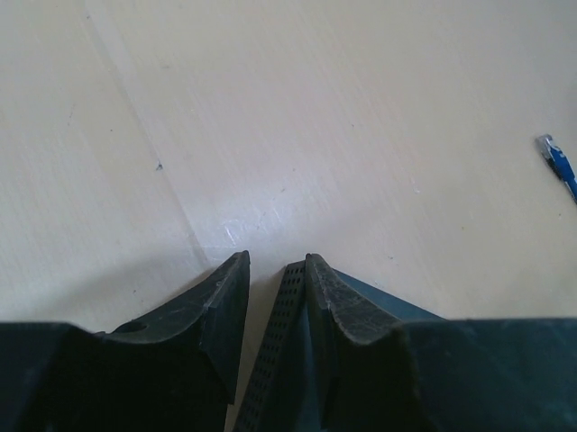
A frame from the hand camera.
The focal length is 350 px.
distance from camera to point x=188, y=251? About 15.3 cm.
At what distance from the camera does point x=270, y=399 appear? About 13.5 cm.
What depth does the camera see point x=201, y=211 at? About 15.9 cm.
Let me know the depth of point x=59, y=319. About 12.9 cm.
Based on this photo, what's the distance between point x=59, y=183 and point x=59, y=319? About 5.2 cm.
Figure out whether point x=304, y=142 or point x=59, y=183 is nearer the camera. Point x=59, y=183.
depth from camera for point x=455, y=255 About 22.1 cm.
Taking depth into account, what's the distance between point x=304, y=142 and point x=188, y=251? About 8.5 cm.
